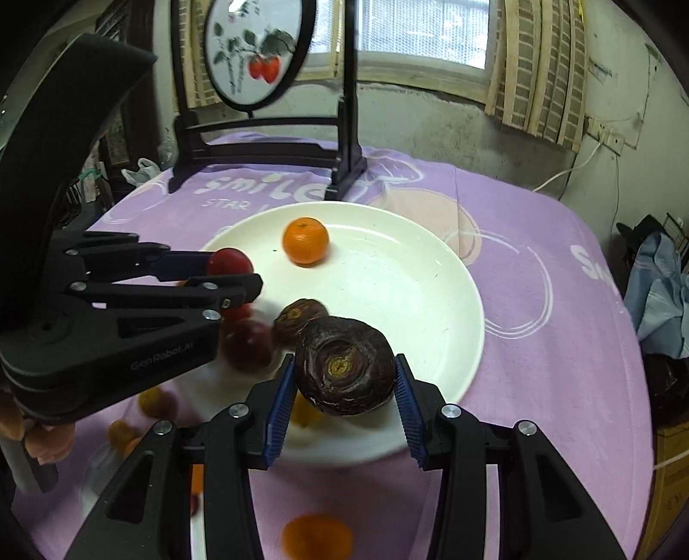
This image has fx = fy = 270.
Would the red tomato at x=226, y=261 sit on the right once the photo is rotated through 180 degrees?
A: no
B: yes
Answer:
B
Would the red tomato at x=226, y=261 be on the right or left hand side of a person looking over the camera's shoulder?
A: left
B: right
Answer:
A
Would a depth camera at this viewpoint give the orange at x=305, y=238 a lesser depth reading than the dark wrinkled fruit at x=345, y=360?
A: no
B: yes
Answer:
A
